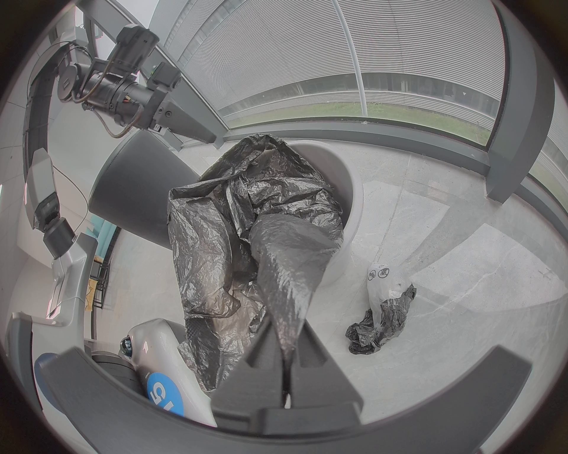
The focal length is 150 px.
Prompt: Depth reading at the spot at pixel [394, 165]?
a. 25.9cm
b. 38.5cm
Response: b. 38.5cm

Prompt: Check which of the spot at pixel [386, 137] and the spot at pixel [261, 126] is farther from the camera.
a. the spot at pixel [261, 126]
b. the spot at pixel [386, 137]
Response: a. the spot at pixel [261, 126]

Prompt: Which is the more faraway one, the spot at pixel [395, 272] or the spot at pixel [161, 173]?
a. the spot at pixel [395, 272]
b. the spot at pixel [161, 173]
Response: b. the spot at pixel [161, 173]

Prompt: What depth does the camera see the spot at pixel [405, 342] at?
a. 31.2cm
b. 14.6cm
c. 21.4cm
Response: c. 21.4cm

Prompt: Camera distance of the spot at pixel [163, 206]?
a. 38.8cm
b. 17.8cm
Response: a. 38.8cm

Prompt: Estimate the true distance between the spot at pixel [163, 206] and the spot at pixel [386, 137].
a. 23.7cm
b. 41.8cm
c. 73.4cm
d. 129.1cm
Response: c. 73.4cm

